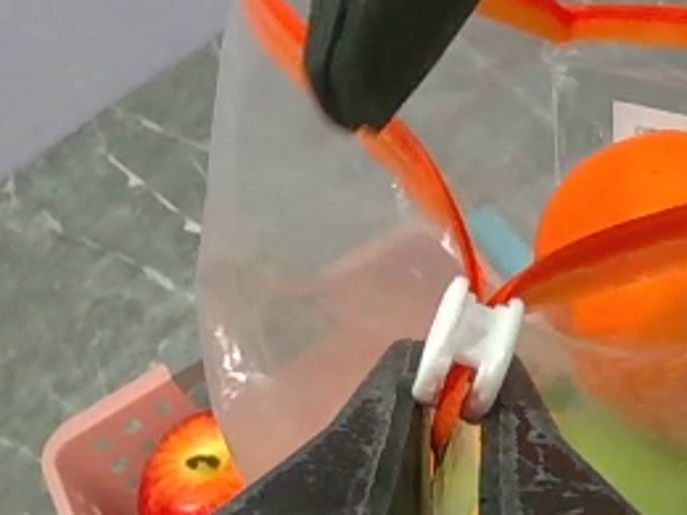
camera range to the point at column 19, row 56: 29.0 inches.
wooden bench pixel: No wooden bench in this image.
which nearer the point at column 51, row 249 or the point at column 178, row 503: The point at column 178, row 503.
